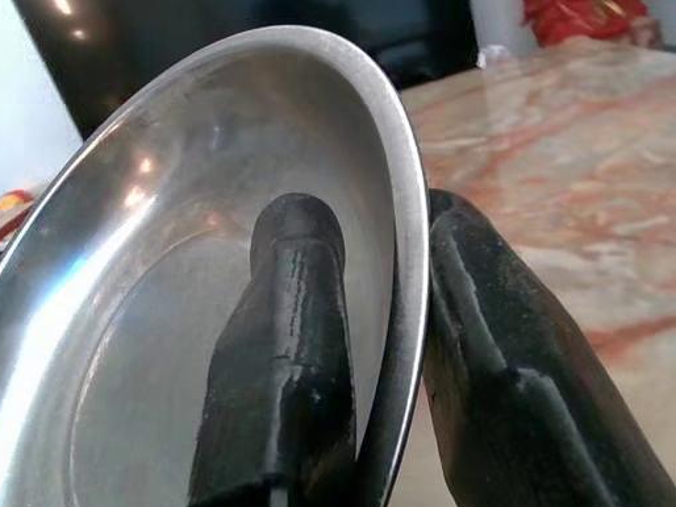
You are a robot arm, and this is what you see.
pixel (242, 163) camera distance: 6.6 inches
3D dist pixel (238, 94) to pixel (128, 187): 2.4 inches
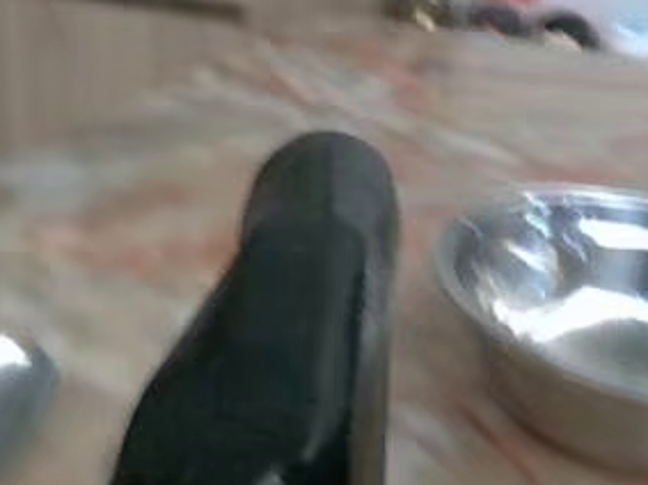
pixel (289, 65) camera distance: 27.6 inches
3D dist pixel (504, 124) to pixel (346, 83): 5.1 inches
